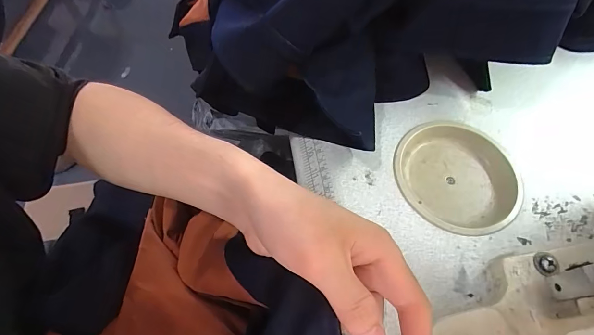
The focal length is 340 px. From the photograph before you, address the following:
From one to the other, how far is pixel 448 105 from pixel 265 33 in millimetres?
217

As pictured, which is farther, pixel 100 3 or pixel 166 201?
pixel 100 3

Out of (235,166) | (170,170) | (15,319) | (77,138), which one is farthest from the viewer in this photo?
(15,319)

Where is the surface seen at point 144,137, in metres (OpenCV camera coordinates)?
(-0.117, -0.023, 0.264)

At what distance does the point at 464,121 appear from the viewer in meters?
0.366

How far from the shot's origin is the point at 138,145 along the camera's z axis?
266mm

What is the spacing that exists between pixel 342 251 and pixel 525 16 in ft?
0.826

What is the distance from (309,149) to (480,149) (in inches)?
7.04

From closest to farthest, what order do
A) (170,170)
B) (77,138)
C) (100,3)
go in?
(170,170) < (77,138) < (100,3)

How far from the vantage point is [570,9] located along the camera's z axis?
11.03 inches

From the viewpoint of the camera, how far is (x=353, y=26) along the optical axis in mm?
292

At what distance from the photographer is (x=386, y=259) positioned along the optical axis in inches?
7.78

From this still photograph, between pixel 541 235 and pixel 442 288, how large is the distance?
11.1 cm

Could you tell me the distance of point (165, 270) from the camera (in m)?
0.349

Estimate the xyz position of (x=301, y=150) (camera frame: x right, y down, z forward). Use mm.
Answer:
(5, -18, 360)

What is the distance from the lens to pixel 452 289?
0.280 meters

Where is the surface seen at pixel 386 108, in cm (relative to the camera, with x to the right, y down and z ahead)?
(9.6, -6.4, 37.2)

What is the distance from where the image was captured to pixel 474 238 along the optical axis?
30.1 cm

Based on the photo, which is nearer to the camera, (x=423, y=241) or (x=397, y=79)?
(x=423, y=241)

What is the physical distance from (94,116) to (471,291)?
335mm

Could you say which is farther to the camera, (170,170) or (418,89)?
(418,89)

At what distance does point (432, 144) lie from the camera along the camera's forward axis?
0.363 metres

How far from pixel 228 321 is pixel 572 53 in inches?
20.27
